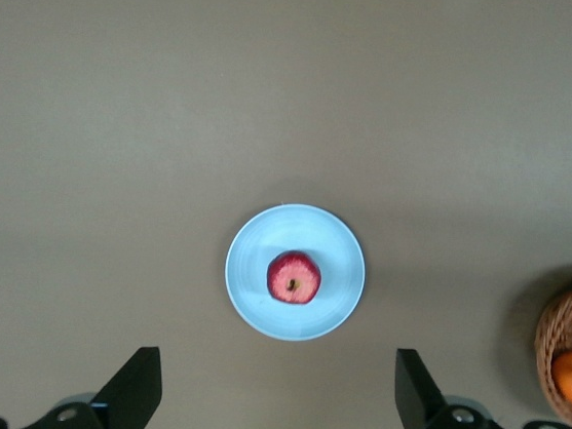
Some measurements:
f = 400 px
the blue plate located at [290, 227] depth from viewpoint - 583 millimeters
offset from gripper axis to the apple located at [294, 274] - Left 2 millimeters, down 35 millimeters
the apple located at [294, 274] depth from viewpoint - 509 millimeters
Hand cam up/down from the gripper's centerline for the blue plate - Up
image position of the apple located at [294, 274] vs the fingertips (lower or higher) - Higher
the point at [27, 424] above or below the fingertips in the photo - Below
